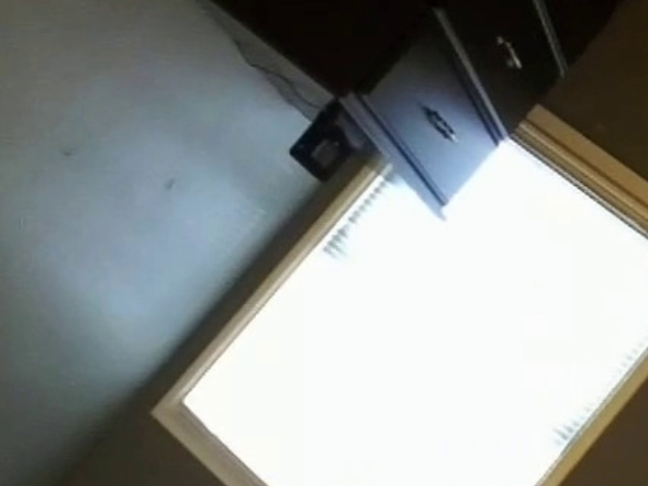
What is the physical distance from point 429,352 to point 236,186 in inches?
24.18

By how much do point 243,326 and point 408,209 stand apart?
1.707ft

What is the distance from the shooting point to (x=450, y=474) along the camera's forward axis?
105.00 inches

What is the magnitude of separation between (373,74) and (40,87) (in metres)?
0.606

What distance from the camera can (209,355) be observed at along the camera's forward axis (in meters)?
2.957

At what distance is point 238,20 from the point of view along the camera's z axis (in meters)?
2.188

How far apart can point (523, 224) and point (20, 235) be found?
3.868 ft

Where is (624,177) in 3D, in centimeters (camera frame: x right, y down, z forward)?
(75.5, -17.0, 274.5)

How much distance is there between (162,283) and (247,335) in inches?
11.06

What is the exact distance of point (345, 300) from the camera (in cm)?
291.3

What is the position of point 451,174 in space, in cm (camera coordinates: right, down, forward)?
(28.2, -15.0, 245.3)

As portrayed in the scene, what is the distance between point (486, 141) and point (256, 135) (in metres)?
0.573

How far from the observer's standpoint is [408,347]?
2816 millimetres

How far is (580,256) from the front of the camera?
2.746 m

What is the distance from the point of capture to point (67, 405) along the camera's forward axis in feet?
9.169

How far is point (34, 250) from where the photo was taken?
2423mm

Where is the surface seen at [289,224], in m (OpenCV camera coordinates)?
(-0.080, -0.045, 3.023)

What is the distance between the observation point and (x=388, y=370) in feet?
9.227
